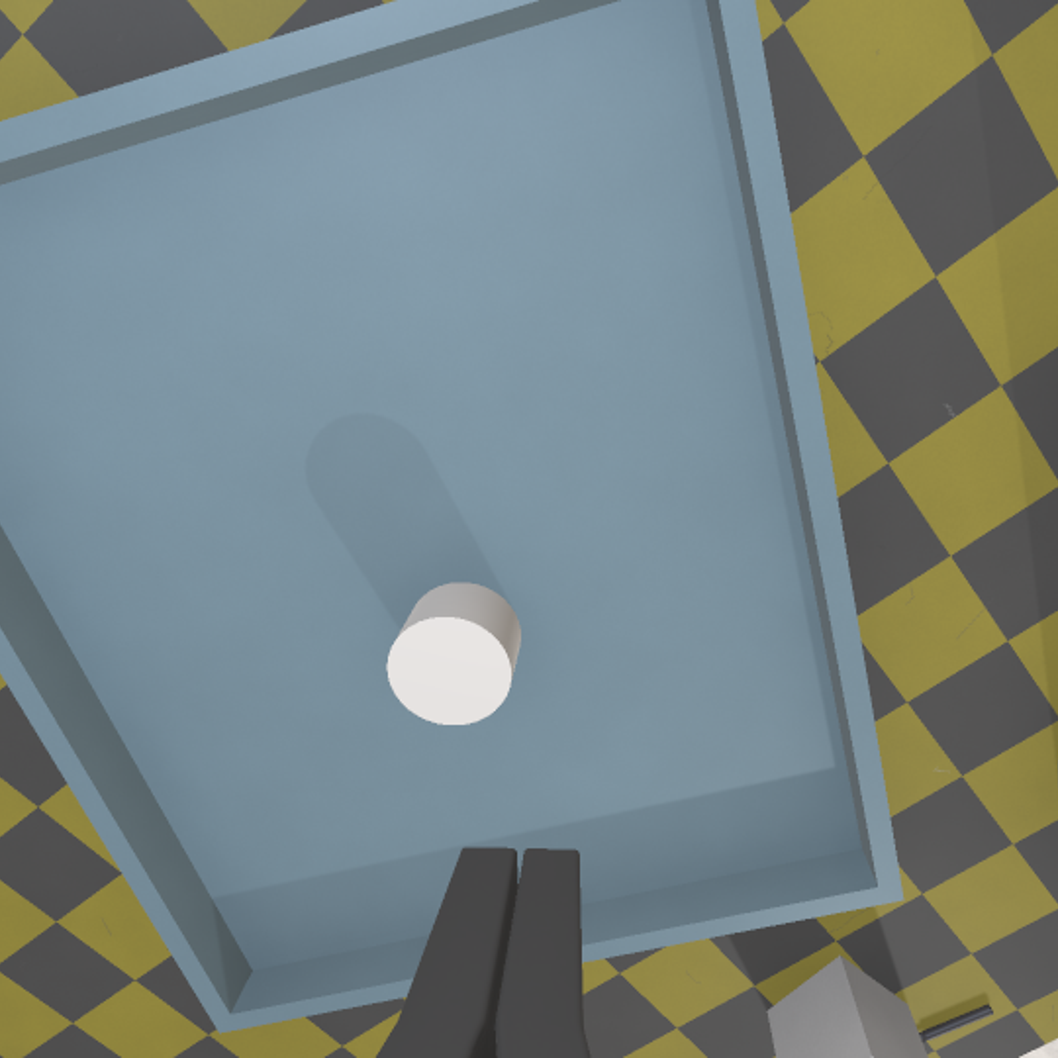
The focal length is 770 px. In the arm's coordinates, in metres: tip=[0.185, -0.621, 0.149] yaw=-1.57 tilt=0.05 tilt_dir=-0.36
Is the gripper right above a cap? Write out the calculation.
Cap: pixel (455, 655)
Spot straight below the gripper: (566, 599)
Error right in the picture ≈ -0.025 m
Error up in the picture ≈ -0.006 m
Picture right, in the arm's axes = (cos(yaw), sin(yaw)) = (cos(-1.57), sin(-1.57)) = (0.001, -1.000)
Picture up, in the arm's axes = (-sin(yaw), cos(yaw)) = (1.000, 0.001)
Move = error right · picture right + error up · picture up = -0.025 · (0.001, -1.000) + (-0.006) · (1.000, 0.001) = (-0.006, 0.025) m
Goal = tip + move = (0.185, -0.621) + (-0.006, 0.025) = (0.179, -0.596) m
Distance to move = √((-0.006)² + 0.025²) = 0.026 m
Lined up (within 0.02 m)? 0.026 ≥ 0.02, so no
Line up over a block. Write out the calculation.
Block: pixel (843, 1019)
Spot straight below the gripper: (566, 599)
Error right in the picture ≈ 0.084 m
Error up in the picture ≈ -0.130 m
Picture right, in the arm's axes = (cos(yaw), sin(yaw)) = (cos(-1.57), sin(-1.57)) = (0.001, -1.000)
Picture up, in the arm's axes = (-sin(yaw), cos(yaw)) = (1.000, 0.001)
Move = error right · picture right + error up · picture up = 0.084 · (0.001, -1.000) + (-0.130) · (1.000, 0.001) = (-0.130, -0.084) m
Goal = tip + move = (0.185, -0.621) + (-0.130, -0.084) = (0.055, -0.705) m
Distance to move = √((-0.130)² + (-0.084)²) = 0.155 m
Already lined up (within 0.02 m)? 0.155 ≥ 0.02, so no
